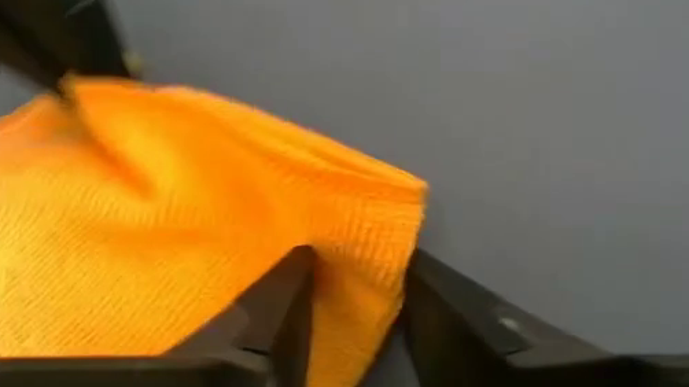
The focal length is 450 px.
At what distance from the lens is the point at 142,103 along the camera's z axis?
12.9 centimetres

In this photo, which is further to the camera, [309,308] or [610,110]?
[610,110]

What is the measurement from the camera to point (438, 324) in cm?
7.9

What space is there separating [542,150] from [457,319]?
0.08 metres

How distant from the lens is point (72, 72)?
0.12 m

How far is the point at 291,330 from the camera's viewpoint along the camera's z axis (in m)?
0.07

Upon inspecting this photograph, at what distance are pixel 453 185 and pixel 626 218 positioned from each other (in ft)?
0.15

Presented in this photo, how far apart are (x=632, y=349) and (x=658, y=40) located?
0.322 feet

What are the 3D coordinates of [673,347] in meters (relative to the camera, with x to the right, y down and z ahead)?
(0.075, 0.035, 0.107)

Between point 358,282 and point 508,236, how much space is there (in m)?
0.04

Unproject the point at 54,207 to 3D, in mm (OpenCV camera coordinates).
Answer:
(-87, 4, 126)

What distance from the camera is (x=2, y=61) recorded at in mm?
115

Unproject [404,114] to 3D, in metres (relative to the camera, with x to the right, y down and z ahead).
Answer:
(0.018, -0.025, 0.141)

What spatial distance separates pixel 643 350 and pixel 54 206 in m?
0.16

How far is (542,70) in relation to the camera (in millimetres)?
144

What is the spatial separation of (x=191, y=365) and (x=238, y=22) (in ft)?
0.51

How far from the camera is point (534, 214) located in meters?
0.12

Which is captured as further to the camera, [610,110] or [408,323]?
[610,110]

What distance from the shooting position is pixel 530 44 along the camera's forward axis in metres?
0.15

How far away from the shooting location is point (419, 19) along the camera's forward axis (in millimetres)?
157
